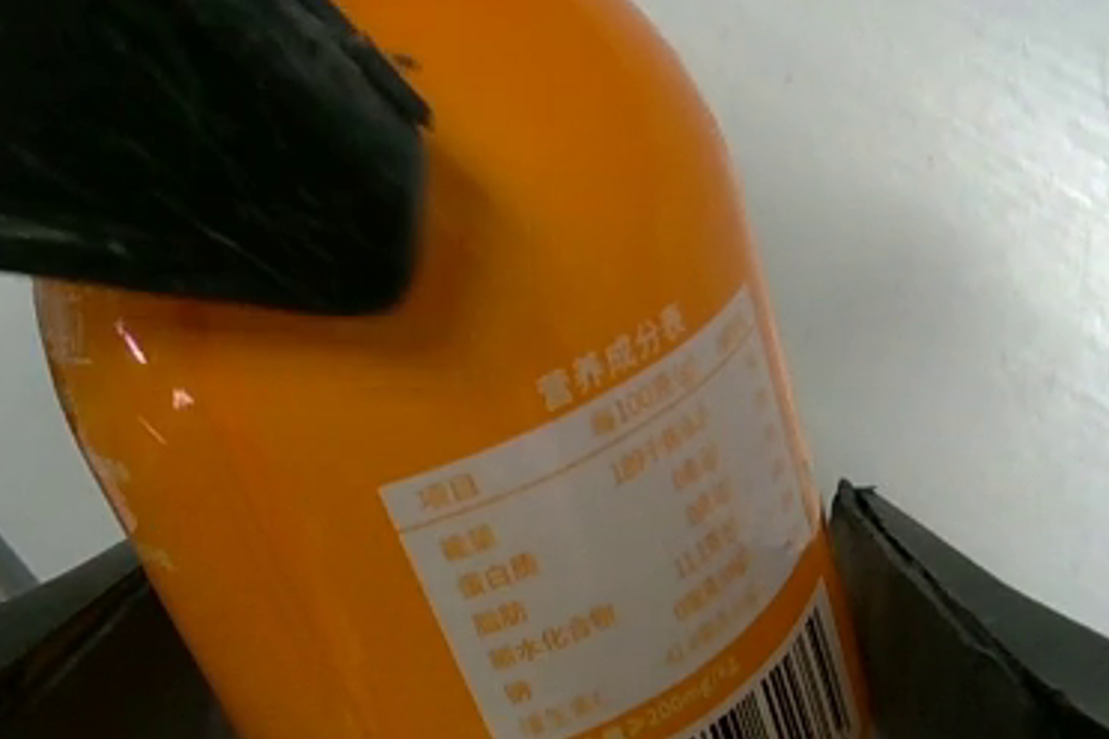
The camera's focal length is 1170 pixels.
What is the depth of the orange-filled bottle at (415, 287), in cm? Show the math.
Actual size ≈ 5.6 cm
Opposite edges: (58, 385), (740, 200)
Apparent size = √((740 - 58)² + (385 - 200)²) = 707 px
Distance = focal length · actual size / apparent size = 1170 · 5.6 / 707 = 9.3 cm
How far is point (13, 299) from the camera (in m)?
0.46
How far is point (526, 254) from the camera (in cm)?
8.3
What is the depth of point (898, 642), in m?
0.12
